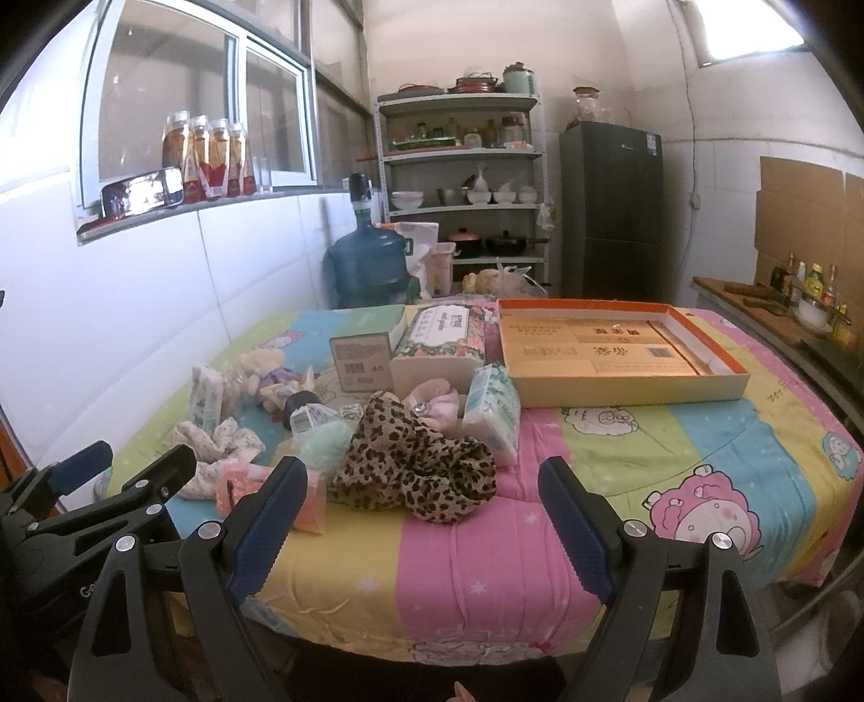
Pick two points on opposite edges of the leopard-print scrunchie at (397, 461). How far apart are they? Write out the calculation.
Physical size ~ 9.5 cm
Edge pixels: (351, 441), (483, 502)
Size in pixels = sqrt((483 - 351)**2 + (502 - 441)**2) = 145 px
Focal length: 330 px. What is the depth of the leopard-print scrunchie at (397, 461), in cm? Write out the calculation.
Distance from the camera = focal length * physical size / size in pixels = 330 * 9.5 / 145 = 21.6 cm
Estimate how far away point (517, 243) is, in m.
1.942
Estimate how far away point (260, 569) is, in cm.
6.9
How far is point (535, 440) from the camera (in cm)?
26.1
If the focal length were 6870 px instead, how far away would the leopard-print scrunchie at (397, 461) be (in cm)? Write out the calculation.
Distance from the camera = focal length * physical size / size in pixels = 6870 * 9.5 / 145 = 450.1 cm
